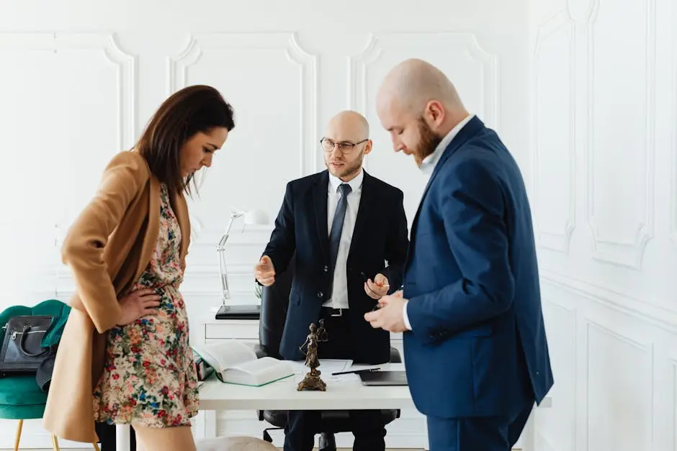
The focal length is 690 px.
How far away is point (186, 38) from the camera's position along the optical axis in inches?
177

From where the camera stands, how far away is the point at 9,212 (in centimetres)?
451

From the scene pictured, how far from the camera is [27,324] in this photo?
12.4ft

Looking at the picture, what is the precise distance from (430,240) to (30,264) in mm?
3478

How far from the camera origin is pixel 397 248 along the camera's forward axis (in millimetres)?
3053

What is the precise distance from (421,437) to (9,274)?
2875mm

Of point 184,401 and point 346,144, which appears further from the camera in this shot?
point 346,144

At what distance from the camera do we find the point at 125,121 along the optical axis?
178 inches

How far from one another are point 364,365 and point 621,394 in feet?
3.51

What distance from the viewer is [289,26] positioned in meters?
4.50

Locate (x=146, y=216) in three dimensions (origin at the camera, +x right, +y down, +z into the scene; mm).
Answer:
(-558, -25, 2020)

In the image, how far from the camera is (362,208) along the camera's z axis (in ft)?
9.80

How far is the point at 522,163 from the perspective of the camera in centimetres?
446

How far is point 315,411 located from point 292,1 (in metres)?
2.72

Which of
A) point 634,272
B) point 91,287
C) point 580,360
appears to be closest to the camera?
point 91,287

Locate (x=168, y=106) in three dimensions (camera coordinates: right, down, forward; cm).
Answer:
(-51, -36, 207)

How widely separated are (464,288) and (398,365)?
110 cm

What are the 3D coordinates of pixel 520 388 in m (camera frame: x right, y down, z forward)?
(0.48, 0.44, 1.85)

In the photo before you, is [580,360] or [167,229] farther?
[580,360]

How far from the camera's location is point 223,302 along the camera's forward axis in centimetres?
423

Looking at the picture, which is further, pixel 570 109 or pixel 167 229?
pixel 570 109

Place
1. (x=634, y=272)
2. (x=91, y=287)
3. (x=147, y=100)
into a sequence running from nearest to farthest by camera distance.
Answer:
(x=91, y=287), (x=634, y=272), (x=147, y=100)

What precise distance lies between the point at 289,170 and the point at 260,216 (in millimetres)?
465
